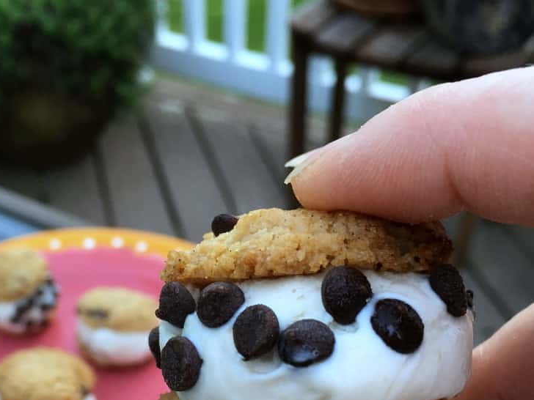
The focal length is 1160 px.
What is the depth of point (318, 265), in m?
0.143
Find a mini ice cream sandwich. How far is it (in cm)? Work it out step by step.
Pixel: (313, 338)
Opposite edges: (155, 338), (472, 341)
Size in pixels = √((472 − 155)² + (341 − 338)²) = 317 px
True size ≈ 3.9 cm
Distance = focal length × true size ÷ size in pixels = 1160 × 3.9 ÷ 317 = 14.3 cm
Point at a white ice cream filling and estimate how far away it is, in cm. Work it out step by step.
Pixel: (335, 376)
Opposite edges: (179, 392), (472, 343)
Size in pixels = √((472 − 179)² + (392 − 343)²) = 297 px
True size ≈ 3.7 cm
Distance = focal length × true size ÷ size in pixels = 1160 × 3.7 ÷ 297 = 14.5 cm
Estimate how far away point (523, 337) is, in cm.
18.5
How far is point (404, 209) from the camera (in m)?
0.153
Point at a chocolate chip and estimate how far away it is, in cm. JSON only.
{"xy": [345, 293], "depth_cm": 13.9}
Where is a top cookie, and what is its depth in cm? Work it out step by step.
Pixel: (308, 246)
Opposite edges: (167, 257), (449, 239)
Size in pixels = √((449 − 167)² + (257 − 239)²) = 283 px
True size ≈ 3.5 cm
Distance = focal length × true size ÷ size in pixels = 1160 × 3.5 ÷ 283 = 14.3 cm
